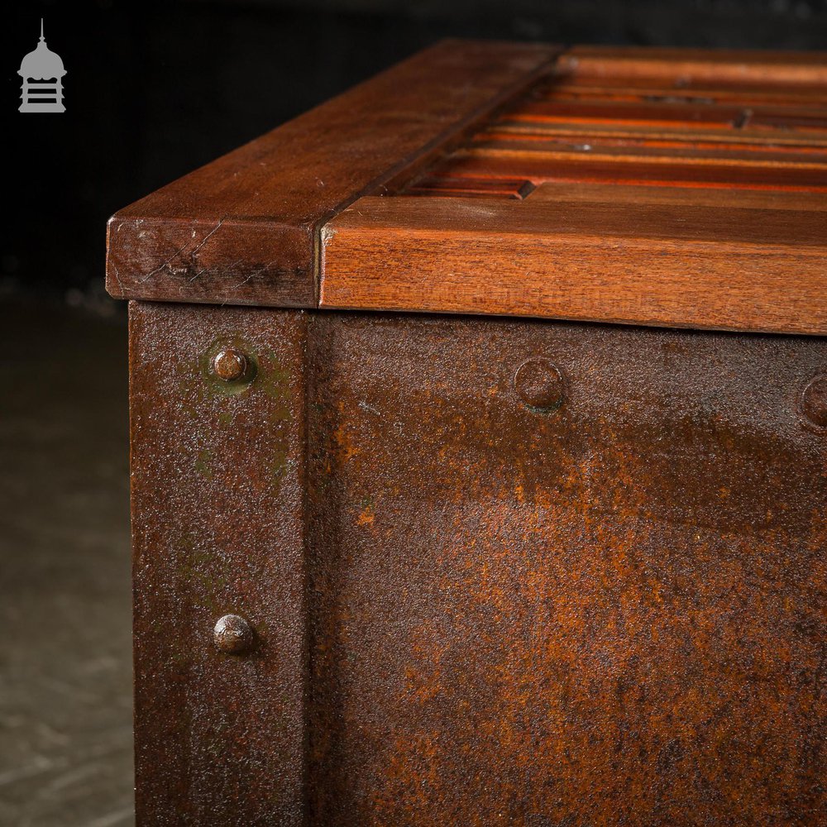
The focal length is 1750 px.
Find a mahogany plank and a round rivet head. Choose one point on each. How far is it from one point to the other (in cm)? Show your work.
Mahogany plank: at (305, 179), depth ≈ 87.8 cm
Round rivet head: at (540, 384), depth ≈ 79.5 cm
Difference across the image ≈ 15.2 cm
Depth difference = 87.8 - 79.5 = 8.3 cm
Distance = √(difference across the image² + depth difference²) = √(15.2² + 8.3²) = 17.3 cm
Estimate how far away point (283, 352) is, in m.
0.802
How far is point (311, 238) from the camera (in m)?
0.781
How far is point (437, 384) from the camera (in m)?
0.806
